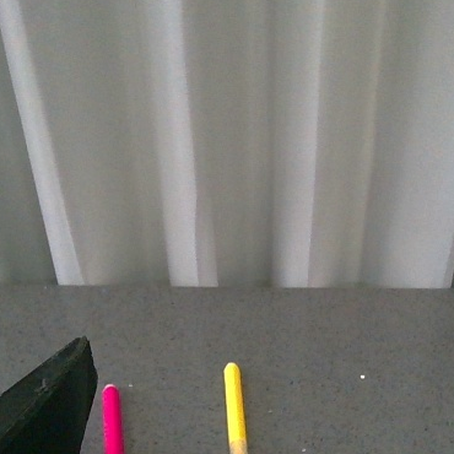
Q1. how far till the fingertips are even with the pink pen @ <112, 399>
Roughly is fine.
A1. approximately 10 inches

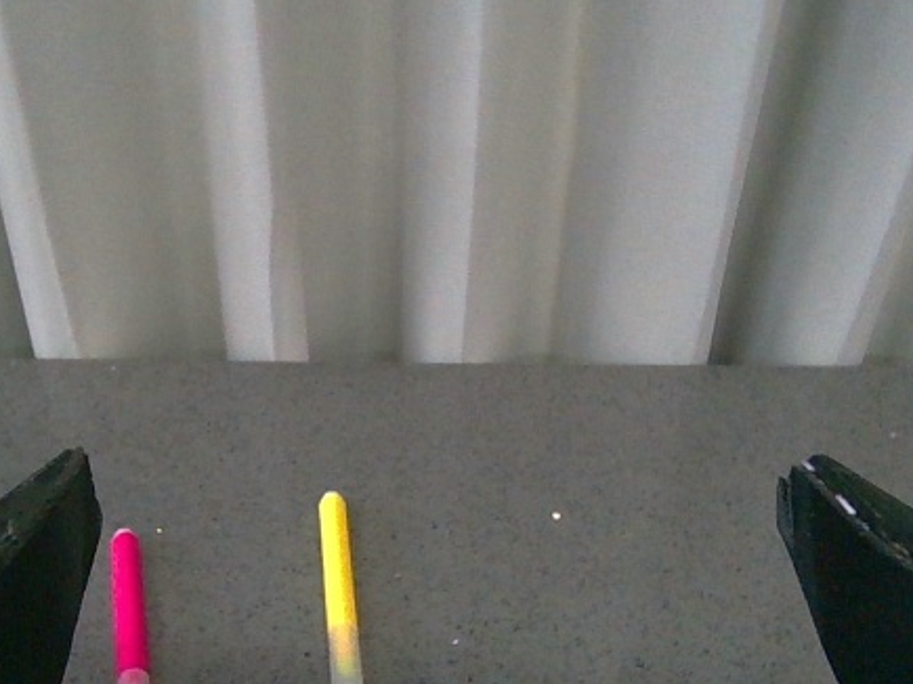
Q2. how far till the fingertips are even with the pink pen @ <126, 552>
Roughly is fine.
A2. approximately 10 inches

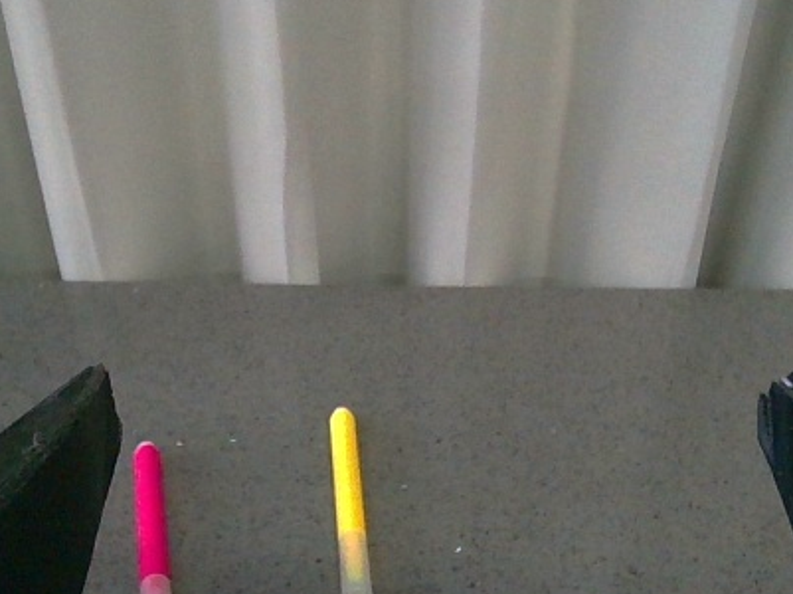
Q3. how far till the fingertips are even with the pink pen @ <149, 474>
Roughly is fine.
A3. approximately 10 inches

